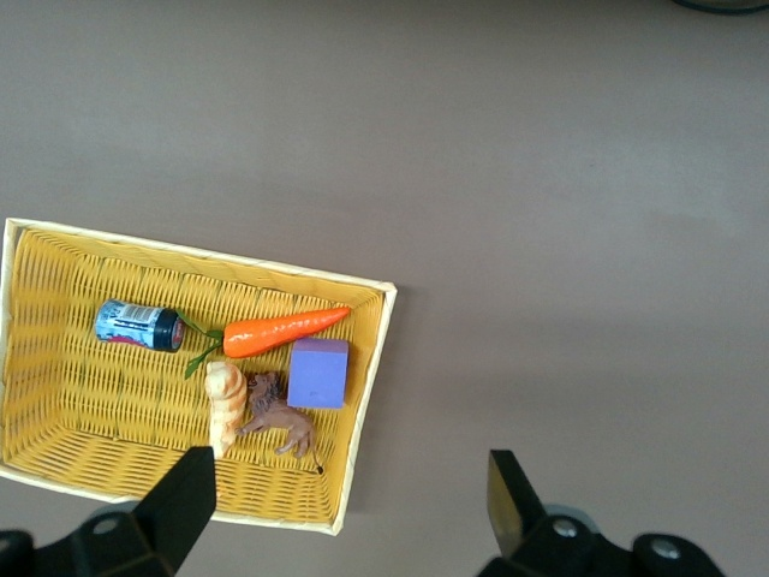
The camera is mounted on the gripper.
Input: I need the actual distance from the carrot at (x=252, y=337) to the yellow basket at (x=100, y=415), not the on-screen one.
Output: 22.2 cm.
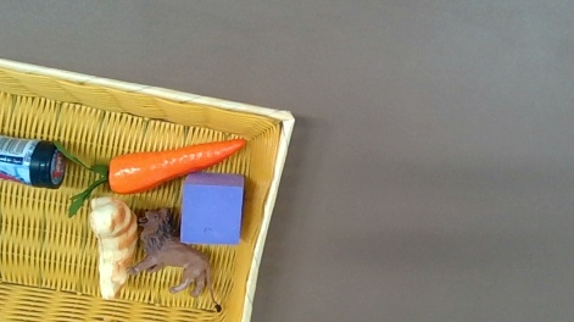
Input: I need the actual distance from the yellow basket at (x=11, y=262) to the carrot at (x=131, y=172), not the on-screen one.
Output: 19.0 cm.
